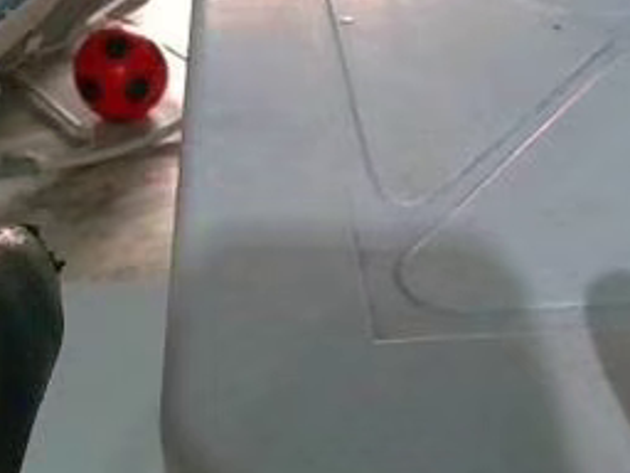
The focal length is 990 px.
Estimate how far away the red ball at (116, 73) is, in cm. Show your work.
Real size: about 12.7 cm
Endpoints: (78, 54), (161, 96)
Size in pixels = sqrt((161 - 78)^2 + (96 - 54)^2) = 93 px
Depth = focal length * real size / size in pixels = 990 * 12.7 / 93 = 135.2 cm
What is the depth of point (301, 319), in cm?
13.9
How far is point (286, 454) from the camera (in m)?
0.119
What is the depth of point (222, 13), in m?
0.230
